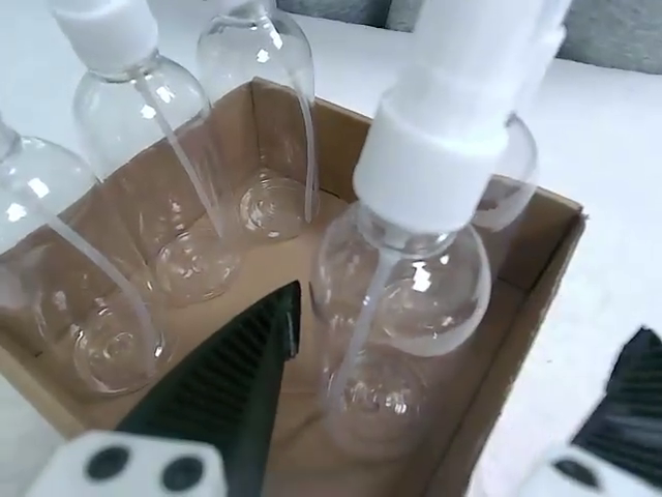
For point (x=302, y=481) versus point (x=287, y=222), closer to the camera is point (x=302, y=481).
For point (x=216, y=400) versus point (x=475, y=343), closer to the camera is point (x=216, y=400).
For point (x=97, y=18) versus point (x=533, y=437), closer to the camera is point (x=97, y=18).
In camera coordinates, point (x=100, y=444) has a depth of 73 millimetres.
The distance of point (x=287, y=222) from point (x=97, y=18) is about 130 millimetres.
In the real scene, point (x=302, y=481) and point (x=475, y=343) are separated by 89 millimetres, point to point.
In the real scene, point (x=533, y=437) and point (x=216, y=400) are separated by 133 millimetres, point to point.
